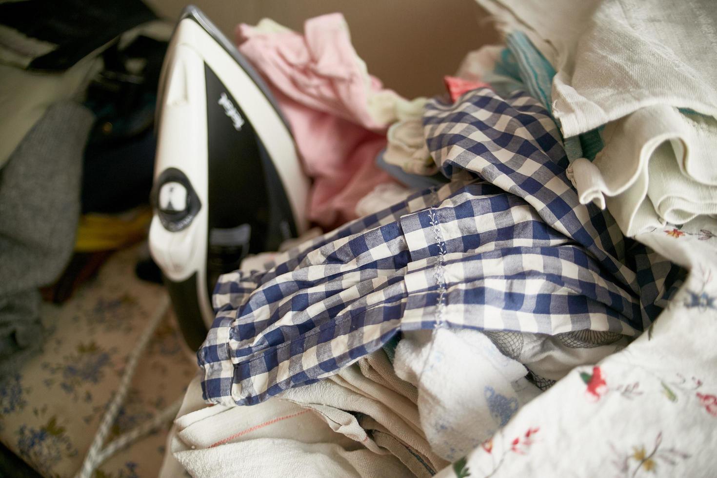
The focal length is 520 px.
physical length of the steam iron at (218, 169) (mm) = 282
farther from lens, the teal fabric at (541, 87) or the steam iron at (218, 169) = steam iron
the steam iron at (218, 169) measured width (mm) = 127
